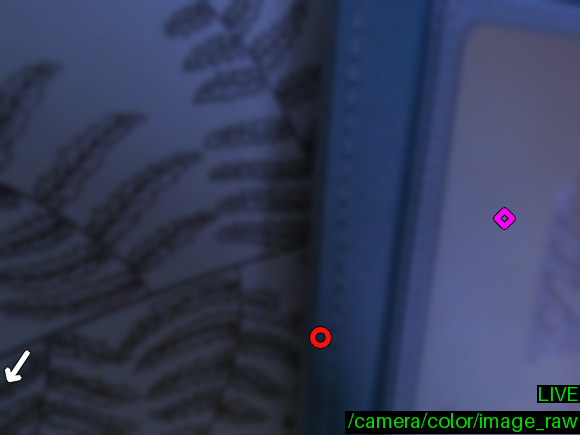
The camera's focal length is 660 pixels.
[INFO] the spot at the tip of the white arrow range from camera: 8.3 cm.
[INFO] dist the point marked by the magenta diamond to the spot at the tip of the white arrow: 6.9 cm.
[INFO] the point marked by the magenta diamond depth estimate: 9.6 cm.
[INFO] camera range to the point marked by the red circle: 9.2 cm.
